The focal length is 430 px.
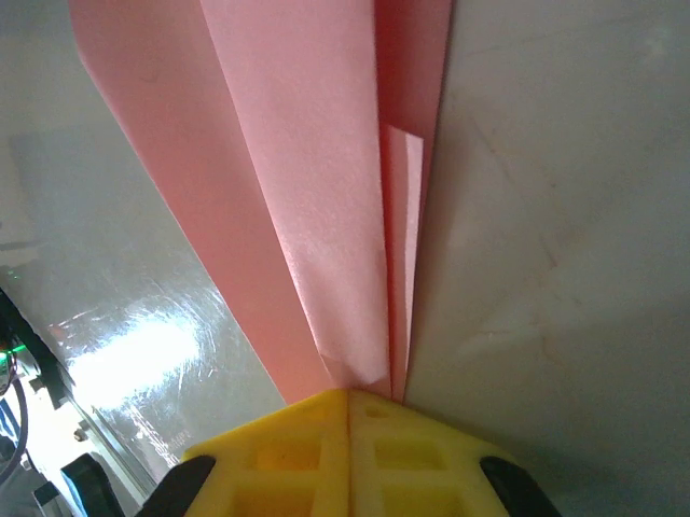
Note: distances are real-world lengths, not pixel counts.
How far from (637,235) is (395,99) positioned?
3.5 centimetres

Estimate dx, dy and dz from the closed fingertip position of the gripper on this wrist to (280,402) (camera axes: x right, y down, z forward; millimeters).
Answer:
(-18, 6, 23)

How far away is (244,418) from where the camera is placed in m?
0.14

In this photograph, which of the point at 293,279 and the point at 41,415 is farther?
the point at 41,415

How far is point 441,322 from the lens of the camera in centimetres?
7.2

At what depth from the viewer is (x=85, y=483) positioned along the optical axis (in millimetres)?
317

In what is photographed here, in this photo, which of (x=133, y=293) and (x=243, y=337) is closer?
(x=243, y=337)

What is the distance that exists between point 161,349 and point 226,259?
0.08m

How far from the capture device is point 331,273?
3.21 inches

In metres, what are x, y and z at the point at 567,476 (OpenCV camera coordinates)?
(0.036, 0.035, 0.068)

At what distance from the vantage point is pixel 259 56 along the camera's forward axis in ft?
0.24

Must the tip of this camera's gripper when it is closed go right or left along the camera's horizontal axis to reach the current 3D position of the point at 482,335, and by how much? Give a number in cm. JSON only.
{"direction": "right", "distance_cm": 2.1}

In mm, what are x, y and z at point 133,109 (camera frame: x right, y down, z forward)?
(-52, -37, 105)

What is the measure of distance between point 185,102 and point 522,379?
85 millimetres

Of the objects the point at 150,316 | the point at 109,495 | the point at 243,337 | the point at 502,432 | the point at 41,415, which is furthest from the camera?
the point at 41,415

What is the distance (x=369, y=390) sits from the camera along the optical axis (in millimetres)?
88

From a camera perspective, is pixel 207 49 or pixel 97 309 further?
pixel 97 309

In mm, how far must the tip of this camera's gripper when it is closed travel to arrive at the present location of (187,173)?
67

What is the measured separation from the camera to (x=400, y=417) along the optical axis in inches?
3.02

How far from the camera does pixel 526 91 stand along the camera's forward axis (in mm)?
51

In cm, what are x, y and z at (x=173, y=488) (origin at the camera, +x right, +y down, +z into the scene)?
(-2.3, 3.1, 5.6)

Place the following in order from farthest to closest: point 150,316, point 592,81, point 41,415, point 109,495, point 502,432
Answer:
1. point 41,415
2. point 109,495
3. point 150,316
4. point 502,432
5. point 592,81

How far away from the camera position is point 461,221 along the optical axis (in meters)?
0.06

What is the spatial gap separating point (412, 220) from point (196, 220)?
0.06m

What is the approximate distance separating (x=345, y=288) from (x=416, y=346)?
0.02 metres

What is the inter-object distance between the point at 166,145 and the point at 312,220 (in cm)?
4.8

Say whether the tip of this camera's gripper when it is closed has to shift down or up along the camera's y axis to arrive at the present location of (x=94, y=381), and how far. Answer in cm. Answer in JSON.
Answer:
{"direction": "down", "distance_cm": 4.0}
